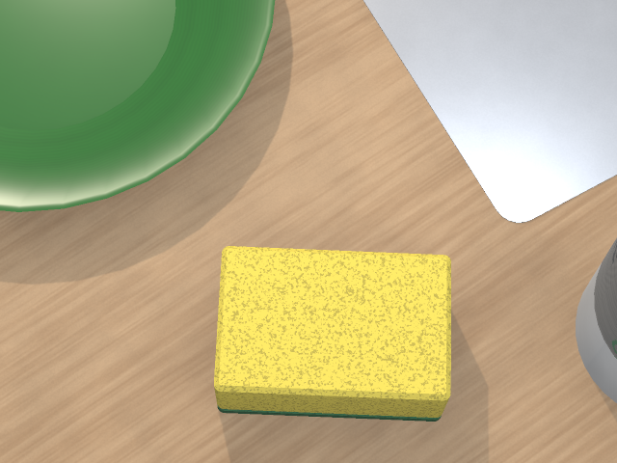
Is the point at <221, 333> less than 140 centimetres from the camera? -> Yes.
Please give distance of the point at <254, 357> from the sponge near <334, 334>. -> 3 centimetres.
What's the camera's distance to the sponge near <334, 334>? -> 59 centimetres.
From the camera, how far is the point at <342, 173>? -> 65 centimetres.
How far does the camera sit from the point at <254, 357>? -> 58 centimetres.
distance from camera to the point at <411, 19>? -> 68 centimetres.
